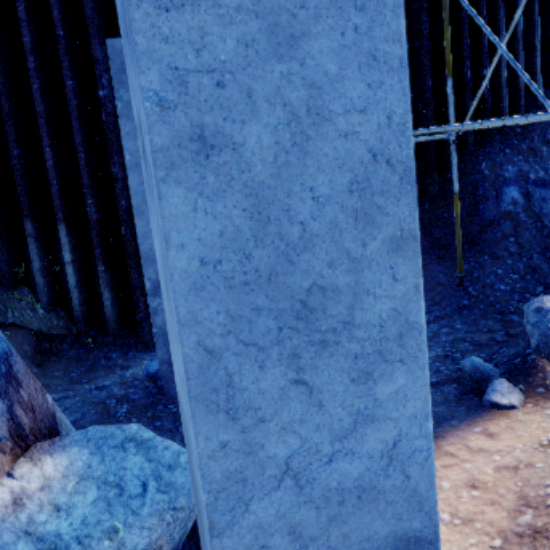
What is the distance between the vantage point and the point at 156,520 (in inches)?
153

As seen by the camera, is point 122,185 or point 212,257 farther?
point 122,185

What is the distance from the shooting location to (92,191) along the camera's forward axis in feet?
30.0

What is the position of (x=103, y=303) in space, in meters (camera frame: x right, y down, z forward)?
(-3.04, 0.48, 9.57)

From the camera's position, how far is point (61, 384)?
800 centimetres

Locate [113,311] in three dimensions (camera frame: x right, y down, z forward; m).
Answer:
(-2.90, 0.63, 9.67)

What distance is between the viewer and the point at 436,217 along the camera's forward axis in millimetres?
10821

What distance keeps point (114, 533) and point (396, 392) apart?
3.10 metres

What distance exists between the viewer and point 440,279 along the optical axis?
9.59 m

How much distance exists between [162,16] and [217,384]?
78 cm

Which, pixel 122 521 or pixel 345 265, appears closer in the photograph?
pixel 345 265

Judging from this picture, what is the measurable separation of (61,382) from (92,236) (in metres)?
2.58

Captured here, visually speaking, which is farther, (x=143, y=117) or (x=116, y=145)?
(x=116, y=145)

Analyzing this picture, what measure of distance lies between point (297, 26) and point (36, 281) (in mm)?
9115

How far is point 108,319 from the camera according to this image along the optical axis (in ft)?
31.6

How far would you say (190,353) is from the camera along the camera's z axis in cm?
115

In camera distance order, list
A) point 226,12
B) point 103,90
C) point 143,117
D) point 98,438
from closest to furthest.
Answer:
point 226,12 < point 143,117 < point 98,438 < point 103,90

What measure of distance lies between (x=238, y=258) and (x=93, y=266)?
888cm

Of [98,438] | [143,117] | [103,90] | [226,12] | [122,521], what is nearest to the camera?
[226,12]

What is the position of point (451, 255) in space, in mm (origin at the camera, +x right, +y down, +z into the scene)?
(3584, -408, 10105)

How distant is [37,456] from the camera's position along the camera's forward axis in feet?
12.9

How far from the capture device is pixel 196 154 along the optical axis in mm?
1065

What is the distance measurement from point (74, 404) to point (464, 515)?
4745 millimetres
